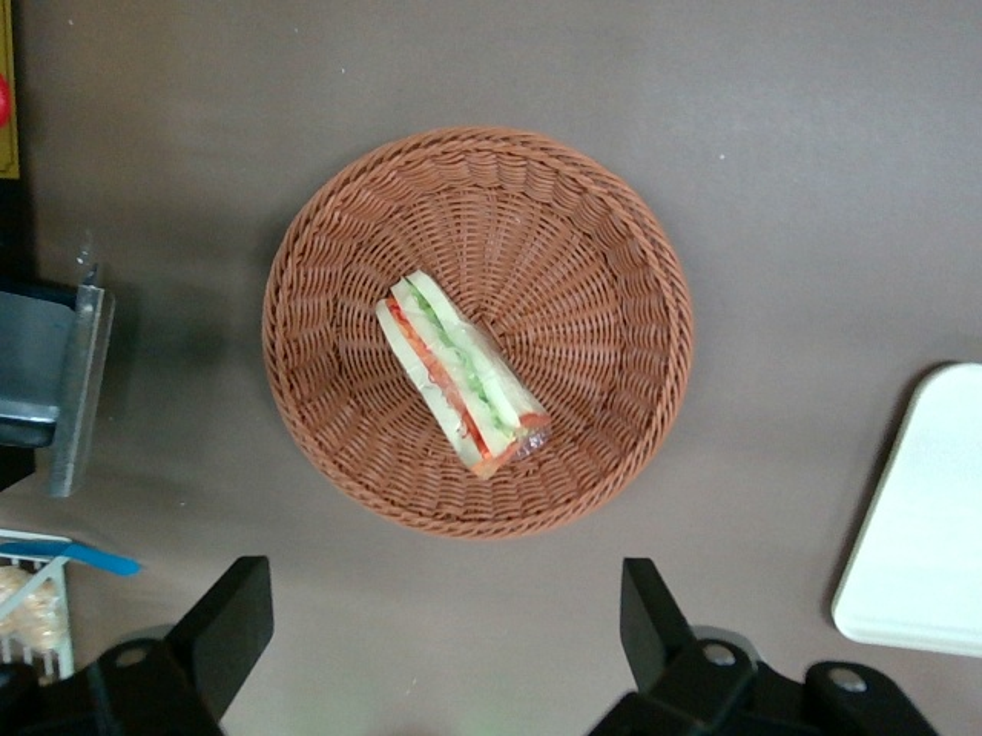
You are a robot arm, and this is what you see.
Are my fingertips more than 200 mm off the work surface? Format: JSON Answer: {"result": true}
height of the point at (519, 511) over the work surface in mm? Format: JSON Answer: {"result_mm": 48}
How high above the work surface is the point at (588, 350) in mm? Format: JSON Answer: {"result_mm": 18}
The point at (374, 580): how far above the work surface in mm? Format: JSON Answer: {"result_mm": 0}
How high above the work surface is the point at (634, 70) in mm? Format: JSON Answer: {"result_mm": 0}
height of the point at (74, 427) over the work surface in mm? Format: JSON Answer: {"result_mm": 92}
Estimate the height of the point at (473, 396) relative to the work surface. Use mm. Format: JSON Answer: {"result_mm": 107}
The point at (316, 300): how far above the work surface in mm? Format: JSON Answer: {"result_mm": 27}
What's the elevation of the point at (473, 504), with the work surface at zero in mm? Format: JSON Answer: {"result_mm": 40}
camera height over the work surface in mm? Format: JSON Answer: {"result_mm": 443}
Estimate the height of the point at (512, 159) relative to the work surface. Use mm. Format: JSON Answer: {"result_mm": 47}
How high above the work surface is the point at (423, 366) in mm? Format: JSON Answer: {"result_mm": 80}
